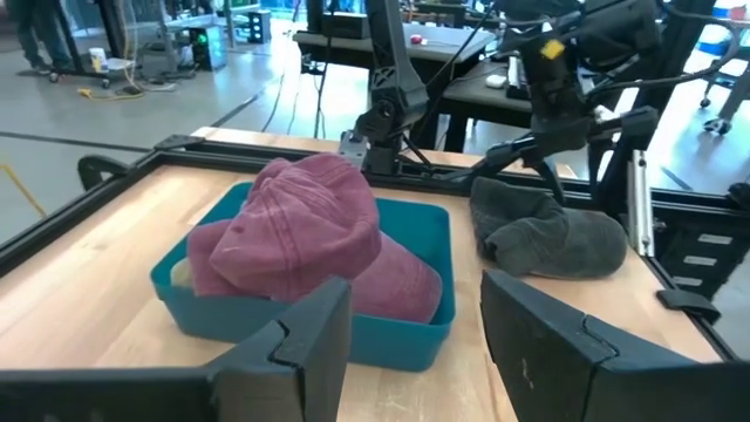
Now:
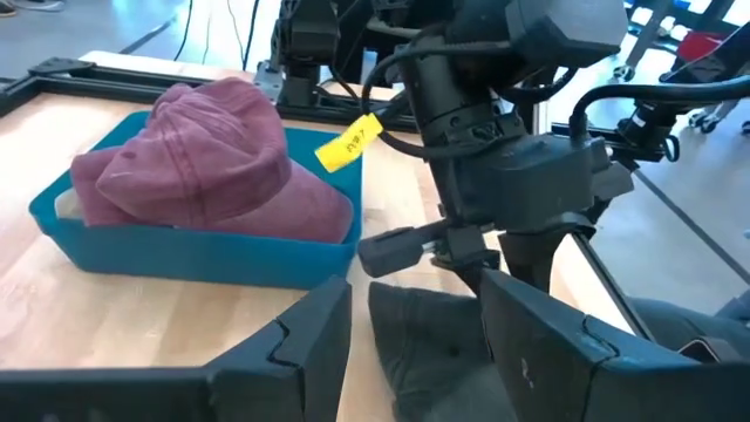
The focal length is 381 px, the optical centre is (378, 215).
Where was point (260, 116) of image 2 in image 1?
[353, 190]
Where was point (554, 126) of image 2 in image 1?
[655, 191]
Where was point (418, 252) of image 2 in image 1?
hidden
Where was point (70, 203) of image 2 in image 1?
[184, 272]
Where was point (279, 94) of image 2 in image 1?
[362, 162]
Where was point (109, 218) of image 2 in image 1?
[216, 289]
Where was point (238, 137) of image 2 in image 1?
[333, 211]
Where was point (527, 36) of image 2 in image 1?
moved
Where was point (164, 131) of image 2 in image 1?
[268, 206]
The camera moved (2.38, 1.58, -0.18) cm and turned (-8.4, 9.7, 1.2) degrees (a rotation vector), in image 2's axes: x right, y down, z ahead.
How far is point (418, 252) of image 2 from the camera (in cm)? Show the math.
Match in image 1: hidden, so can't triangulate
Depth ≈ 22.5 cm
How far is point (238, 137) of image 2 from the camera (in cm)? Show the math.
Match in image 1: (333, 211)
Lens distortion: small
Corrected for the turn = (333, 211) rotated by (8.4, -9.7, -1.2) degrees = (264, 155)
Shift in x = 264 − 238 = 26 px
Pixels from centre = 264 − 378 = -114 px
Depth = (focal length × move right − pixels from centre × move ahead) ÷ shift = (381 × 2.38 − (-114) × (-0.18)) ÷ 26 = (906.78 − 20.52) ÷ 26 = 886.26 ÷ 26 = 34.1 cm
